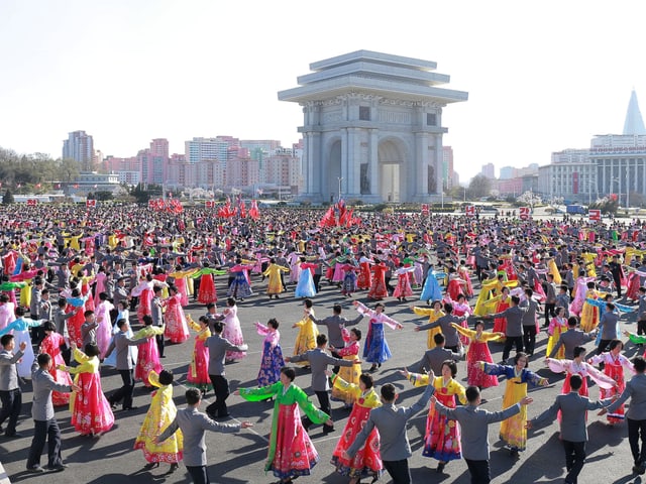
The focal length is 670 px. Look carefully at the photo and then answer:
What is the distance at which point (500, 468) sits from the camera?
803 cm

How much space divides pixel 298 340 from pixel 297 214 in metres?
46.0

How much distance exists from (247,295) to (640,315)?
1115 cm

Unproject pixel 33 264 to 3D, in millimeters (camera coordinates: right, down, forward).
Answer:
(-8301, 652, 19266)

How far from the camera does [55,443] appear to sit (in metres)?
7.95

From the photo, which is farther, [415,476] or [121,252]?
[121,252]

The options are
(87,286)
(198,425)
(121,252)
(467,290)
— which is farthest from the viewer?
(121,252)

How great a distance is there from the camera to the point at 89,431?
8906mm

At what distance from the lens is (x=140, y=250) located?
26.0 meters

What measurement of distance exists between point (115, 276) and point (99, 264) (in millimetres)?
5685

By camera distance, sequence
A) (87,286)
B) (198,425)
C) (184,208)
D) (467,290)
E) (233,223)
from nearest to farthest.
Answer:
(198,425), (87,286), (467,290), (233,223), (184,208)

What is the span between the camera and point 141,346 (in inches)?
425

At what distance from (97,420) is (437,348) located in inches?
183

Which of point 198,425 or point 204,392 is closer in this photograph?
point 198,425

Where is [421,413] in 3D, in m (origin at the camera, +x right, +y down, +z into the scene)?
(1.48, 2.58, 10.08)

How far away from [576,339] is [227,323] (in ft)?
20.7

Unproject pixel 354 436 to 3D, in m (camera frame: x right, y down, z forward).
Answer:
(0.35, 2.16, 7.45)

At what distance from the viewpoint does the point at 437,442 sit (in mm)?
7953

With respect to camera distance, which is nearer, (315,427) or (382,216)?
(315,427)

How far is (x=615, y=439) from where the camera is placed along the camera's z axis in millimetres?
9062

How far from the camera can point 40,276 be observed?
1402 centimetres

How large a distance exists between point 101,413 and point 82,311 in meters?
5.04

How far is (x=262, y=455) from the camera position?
27.7 ft
